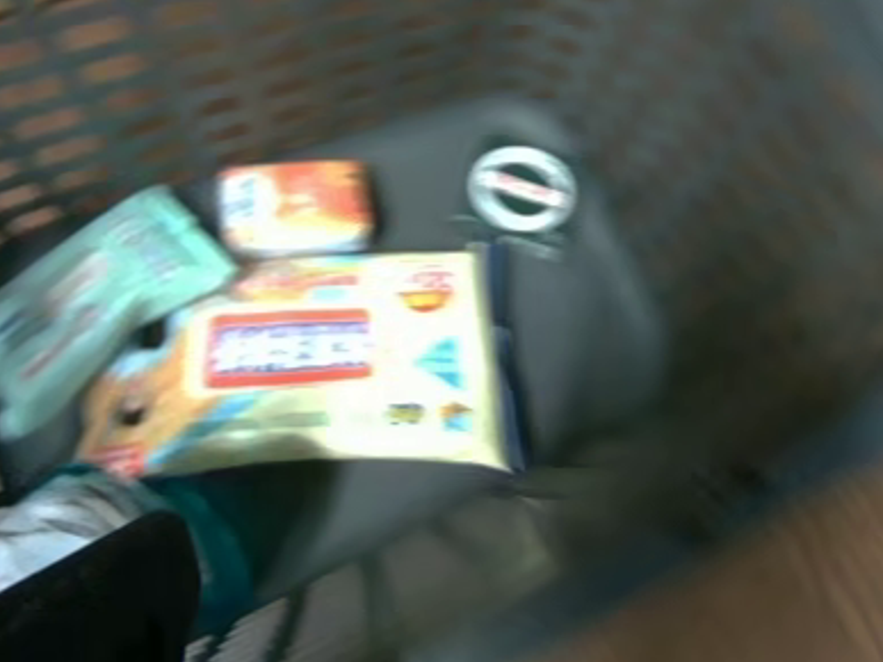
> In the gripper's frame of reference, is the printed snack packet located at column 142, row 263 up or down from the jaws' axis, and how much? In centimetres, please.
The up/down move of the end effector in its own frame that lines it up with the printed snack packet located at column 142, row 263 is 7.7 cm down.
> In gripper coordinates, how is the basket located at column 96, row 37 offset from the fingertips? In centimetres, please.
To get to the basket: 18.8 cm left, 3.3 cm up and 24.7 cm forward.
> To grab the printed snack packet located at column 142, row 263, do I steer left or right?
Pretty sure it's left.
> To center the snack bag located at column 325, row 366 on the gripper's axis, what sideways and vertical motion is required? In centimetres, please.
The in-plane displacement from the gripper axis to the snack bag located at column 325, row 366 amounts to 11.5 cm left and 12.8 cm down.
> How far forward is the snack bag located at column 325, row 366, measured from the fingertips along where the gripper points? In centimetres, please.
About 25.0 cm along the axis.
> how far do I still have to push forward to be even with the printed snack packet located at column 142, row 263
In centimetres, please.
About 26.3 cm, forward only.
